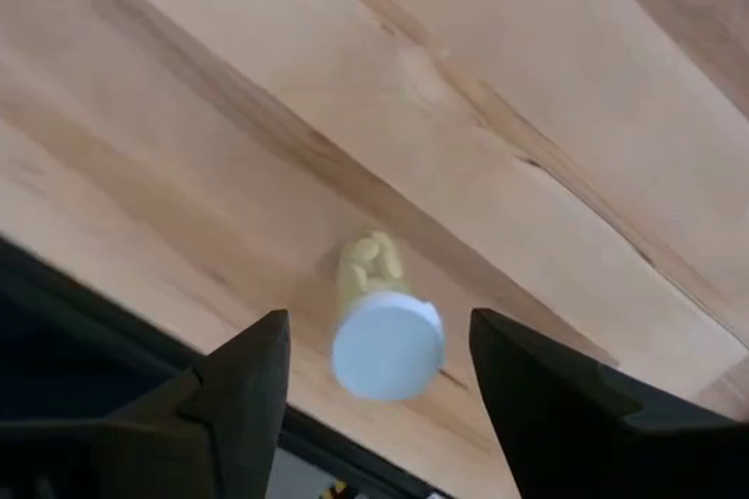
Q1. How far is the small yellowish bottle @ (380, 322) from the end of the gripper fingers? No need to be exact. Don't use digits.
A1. ten millimetres

